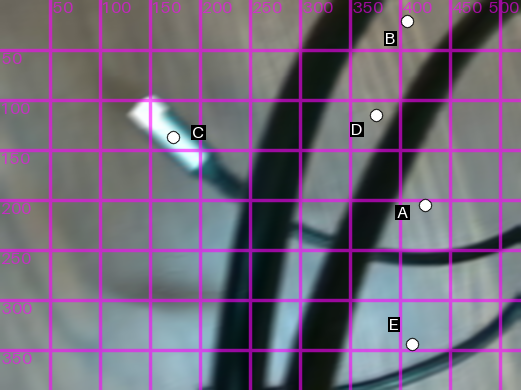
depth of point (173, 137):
28.4 cm.
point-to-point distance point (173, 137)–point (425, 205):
10.8 cm.
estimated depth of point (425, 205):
30.6 cm.
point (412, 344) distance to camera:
30.8 cm.
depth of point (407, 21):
29.9 cm.
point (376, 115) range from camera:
29.9 cm.
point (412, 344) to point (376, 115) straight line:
9.7 cm.
